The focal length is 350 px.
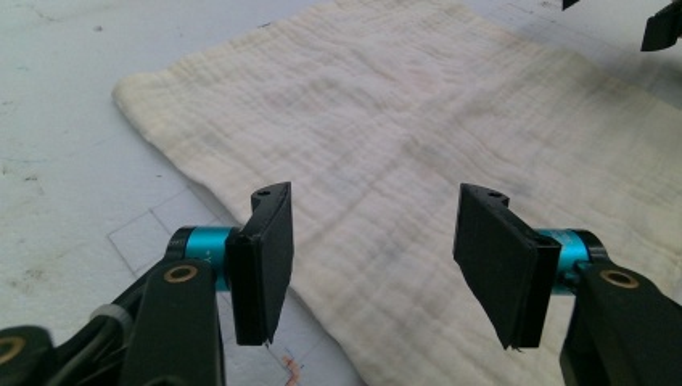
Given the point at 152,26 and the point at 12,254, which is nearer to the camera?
the point at 12,254

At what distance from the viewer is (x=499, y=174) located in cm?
19.8

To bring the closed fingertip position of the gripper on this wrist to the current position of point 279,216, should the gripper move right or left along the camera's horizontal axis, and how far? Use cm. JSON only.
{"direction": "left", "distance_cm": 2.5}

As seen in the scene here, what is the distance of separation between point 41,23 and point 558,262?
0.34 meters

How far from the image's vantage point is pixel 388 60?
261 millimetres

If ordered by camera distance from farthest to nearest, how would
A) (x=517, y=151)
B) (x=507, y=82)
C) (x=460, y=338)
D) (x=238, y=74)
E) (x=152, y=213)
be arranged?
(x=507, y=82), (x=238, y=74), (x=517, y=151), (x=152, y=213), (x=460, y=338)

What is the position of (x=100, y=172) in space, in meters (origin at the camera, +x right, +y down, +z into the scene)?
(-0.118, -0.010, 0.170)

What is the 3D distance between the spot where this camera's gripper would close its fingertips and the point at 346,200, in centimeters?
6.2

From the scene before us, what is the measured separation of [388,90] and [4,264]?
21.6 cm

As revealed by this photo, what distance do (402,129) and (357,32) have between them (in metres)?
0.12

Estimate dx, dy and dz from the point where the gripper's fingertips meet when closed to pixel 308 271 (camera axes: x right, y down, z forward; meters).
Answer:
(-0.024, 0.026, 0.036)

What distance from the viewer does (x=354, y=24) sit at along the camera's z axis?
0.956 ft

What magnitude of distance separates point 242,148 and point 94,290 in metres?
0.09

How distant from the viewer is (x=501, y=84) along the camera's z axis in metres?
0.26

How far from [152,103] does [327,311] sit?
16.0 centimetres

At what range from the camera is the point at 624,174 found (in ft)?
0.69

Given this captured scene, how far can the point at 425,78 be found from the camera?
25.1cm

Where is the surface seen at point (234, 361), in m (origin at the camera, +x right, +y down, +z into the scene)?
(-0.039, 0.060, 0.125)

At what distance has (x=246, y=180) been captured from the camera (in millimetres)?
176

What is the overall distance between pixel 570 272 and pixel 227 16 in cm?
29.4

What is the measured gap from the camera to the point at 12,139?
7.02 inches

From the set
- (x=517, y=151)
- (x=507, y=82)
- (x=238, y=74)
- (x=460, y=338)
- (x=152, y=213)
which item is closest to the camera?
(x=460, y=338)

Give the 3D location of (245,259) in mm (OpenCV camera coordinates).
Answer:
(-20, 14, 73)

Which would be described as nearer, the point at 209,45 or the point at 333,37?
the point at 209,45

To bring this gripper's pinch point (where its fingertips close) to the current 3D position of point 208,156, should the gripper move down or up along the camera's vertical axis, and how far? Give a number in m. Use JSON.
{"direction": "up", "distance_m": 0.027}

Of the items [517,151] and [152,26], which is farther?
[152,26]

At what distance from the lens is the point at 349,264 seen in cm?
15.3
